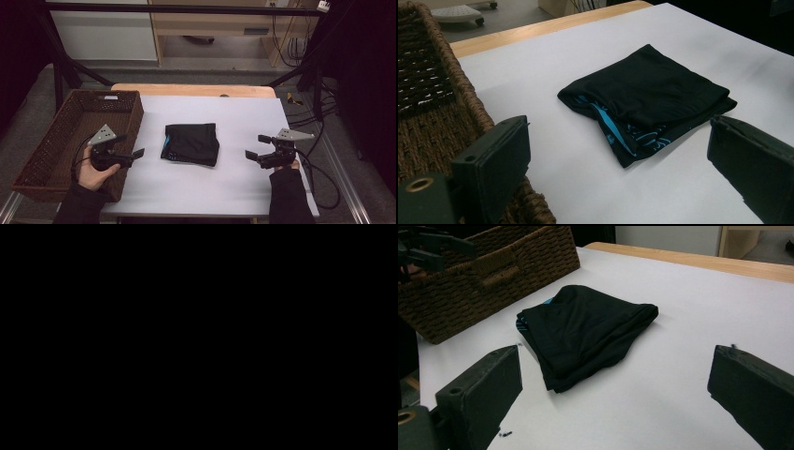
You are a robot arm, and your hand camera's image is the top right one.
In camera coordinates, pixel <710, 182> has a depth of 22.8cm.
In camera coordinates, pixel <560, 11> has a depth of 179.7cm.
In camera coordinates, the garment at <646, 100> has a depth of 28.0cm.
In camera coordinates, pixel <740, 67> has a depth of 40.5cm.
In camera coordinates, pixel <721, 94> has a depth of 28.5cm.
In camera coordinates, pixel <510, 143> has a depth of 7.6cm.
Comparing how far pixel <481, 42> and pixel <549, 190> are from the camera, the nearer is pixel <549, 190>.
